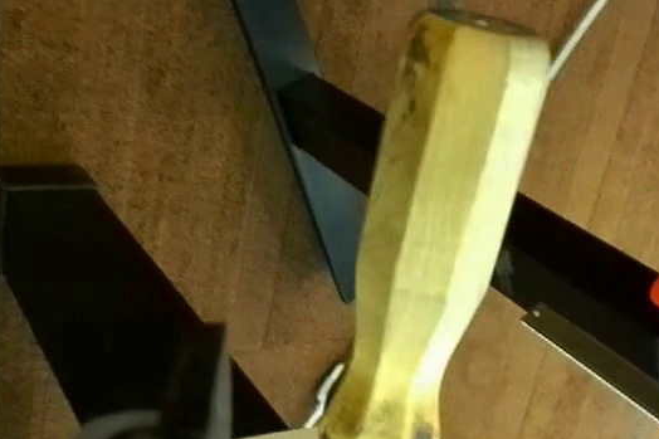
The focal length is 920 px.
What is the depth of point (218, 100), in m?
1.138
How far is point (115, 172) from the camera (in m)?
1.115
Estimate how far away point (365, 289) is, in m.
0.234
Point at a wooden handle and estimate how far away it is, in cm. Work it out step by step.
Location: (470, 83)
Edges: (362, 231), (494, 265)
Apparent size = sqrt((494 - 362)^2 + (265 - 231)^2) = 136 px
Physical size: about 3.3 cm
Distance = focal length * physical size / apparent size = 920 * 3.3 / 136 = 22.3 cm
